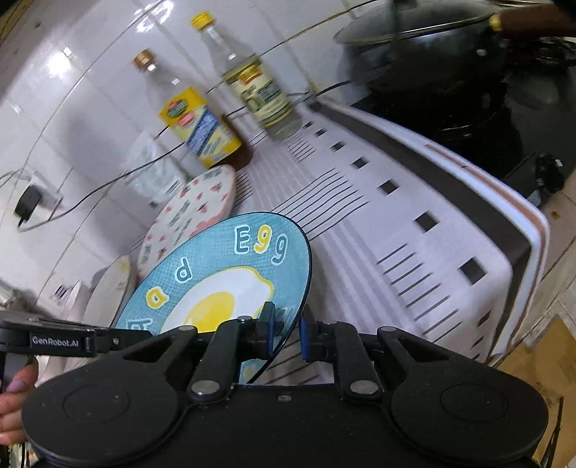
Please compute the straight-line distance between the spot at pixel 342,107 and the spot at pixel 253,344. Give it in inches. Format: JSON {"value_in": 15.0}
How much more distant from the viewpoint is the spot at pixel 273,56 than the spot at pixel 346,180 in inches? Format: JSON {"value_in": 4.9}
What distance is the spot at pixel 253,344 from the camera at in inches? Format: JSON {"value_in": 3.6}
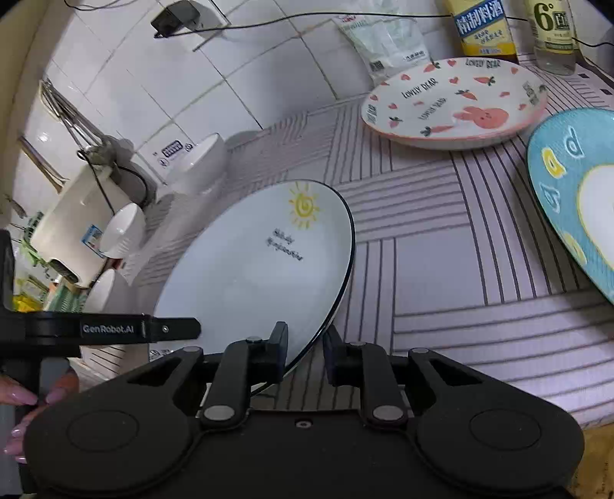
Please compute the straight-line distance between the spot at pixel 474,471 and the spot at pixel 174,72. Give it in inches. Format: JSON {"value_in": 23.4}
How much more distant from the viewpoint is the spot at pixel 193,337 than the spot at pixel 501,245 in inches? Format: JSON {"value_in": 2.9}
What distance is the spot at pixel 169,383 from the camera at in inches? Format: JSON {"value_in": 2.6}
